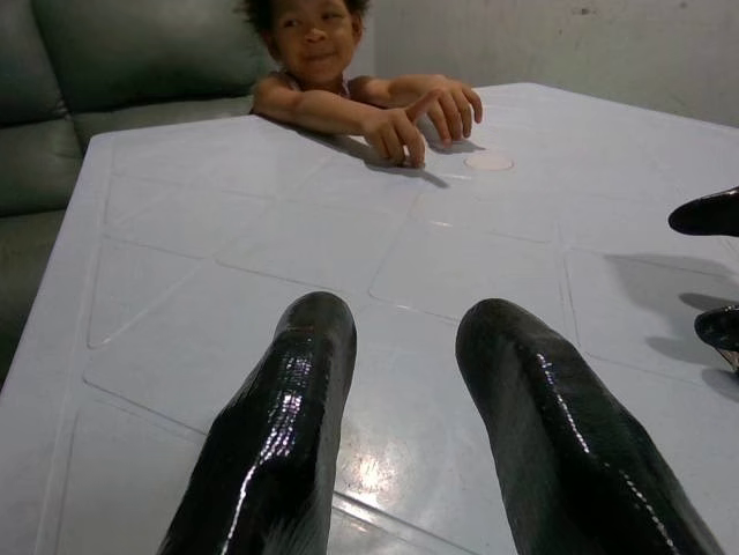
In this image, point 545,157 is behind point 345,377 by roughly 402 millimetres.
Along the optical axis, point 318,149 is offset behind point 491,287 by 262 millimetres.
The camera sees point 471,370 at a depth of 98 millimetres.
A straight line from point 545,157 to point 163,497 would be 458 millimetres long.
